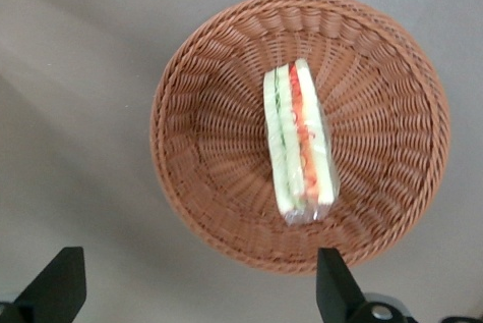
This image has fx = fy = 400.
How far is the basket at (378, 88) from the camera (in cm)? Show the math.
Real size ≈ 29.1 cm
Edge pixels: (151, 132), (448, 132)
Size in the image = 448 - 151 = 297 px
Distance = focal length · real size / size in the image = 400 · 29.1 / 297 = 39.2 cm
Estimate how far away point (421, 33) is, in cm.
40.3
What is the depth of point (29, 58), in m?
0.467
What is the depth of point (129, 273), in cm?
52.4
